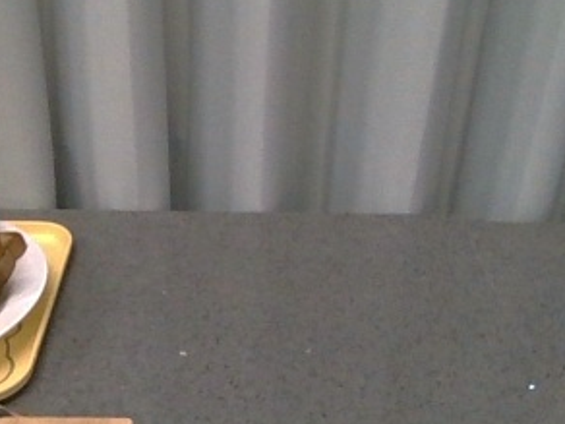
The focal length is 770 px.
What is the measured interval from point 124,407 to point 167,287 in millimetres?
147

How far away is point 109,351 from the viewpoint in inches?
21.41

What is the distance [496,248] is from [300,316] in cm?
21.4

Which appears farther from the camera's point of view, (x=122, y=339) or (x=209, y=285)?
(x=209, y=285)

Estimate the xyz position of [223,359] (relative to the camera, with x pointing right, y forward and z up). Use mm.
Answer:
(-43, 545, -105)

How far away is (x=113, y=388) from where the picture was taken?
0.510m

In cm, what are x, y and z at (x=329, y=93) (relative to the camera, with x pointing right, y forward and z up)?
(4.2, 73.1, 10.9)

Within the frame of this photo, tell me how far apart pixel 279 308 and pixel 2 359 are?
212mm

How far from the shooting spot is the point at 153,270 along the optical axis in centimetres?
64.8

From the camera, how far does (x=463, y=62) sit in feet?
2.358

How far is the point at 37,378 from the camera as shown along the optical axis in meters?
0.513

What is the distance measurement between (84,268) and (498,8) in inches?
16.80

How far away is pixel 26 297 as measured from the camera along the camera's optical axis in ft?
1.756

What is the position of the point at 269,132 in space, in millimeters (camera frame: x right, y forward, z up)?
(-13, 711, 72)

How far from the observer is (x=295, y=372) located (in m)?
0.537

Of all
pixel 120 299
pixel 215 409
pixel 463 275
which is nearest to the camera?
pixel 215 409

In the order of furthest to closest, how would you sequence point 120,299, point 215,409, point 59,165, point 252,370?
point 59,165, point 120,299, point 252,370, point 215,409

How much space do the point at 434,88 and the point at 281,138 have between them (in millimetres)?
142

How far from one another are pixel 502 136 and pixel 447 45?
11.7 centimetres

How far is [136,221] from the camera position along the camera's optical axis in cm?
72.1

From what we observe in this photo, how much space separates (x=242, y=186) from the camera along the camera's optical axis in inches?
29.37

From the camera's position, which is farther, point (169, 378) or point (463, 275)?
point (463, 275)
